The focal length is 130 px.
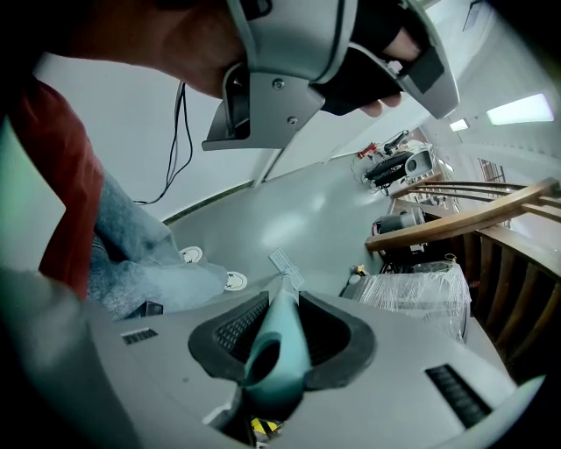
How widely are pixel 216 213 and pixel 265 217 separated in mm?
440

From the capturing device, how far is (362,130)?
1307 millimetres

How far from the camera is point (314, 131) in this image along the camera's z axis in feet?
2.872

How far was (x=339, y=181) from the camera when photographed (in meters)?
1.987

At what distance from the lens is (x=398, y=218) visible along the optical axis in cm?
170.6

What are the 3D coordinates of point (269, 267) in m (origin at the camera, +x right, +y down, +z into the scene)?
(-0.103, 0.383, 1.122)

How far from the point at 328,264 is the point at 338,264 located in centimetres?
18.3

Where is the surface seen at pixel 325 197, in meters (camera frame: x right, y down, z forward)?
(0.592, -0.340, 1.708)

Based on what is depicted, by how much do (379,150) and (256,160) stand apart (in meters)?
5.297

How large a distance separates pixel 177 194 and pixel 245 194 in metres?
0.625

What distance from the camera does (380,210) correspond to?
2481 millimetres

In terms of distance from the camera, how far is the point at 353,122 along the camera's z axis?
1006 millimetres

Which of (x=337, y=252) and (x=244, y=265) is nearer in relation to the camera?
(x=244, y=265)

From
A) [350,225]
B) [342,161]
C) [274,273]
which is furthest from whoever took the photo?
[342,161]

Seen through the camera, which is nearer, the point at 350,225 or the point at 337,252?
the point at 337,252

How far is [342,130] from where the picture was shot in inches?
42.82

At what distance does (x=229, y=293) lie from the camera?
91.5 cm
